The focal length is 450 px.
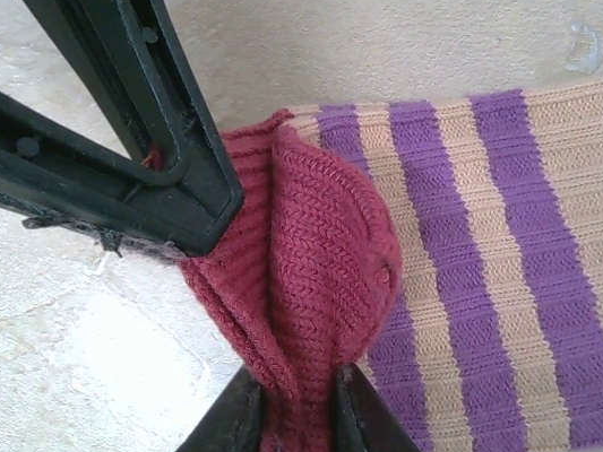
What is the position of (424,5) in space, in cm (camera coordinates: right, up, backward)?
(3.7, 6.6, -13.4)

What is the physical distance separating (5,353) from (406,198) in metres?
0.127

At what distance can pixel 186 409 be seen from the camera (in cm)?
12.2

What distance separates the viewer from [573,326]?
4.40 inches

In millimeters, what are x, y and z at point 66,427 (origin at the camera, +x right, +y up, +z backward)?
(-68, -59, -126)

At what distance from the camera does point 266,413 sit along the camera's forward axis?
0.253 feet

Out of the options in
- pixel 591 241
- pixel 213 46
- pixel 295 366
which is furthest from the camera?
pixel 213 46

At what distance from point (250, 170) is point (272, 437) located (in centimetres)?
5.3

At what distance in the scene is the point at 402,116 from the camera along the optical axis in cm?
11.8

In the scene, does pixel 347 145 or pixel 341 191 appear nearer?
pixel 341 191

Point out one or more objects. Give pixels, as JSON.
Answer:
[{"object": "maroon band", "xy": [317, 261]}]

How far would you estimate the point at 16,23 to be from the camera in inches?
6.06

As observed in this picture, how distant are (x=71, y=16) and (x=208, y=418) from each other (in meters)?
0.066

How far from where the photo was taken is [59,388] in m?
0.129

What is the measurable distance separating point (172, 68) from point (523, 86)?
100 mm

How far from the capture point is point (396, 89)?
130mm

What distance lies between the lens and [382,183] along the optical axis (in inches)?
4.58

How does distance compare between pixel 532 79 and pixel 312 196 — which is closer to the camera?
pixel 312 196
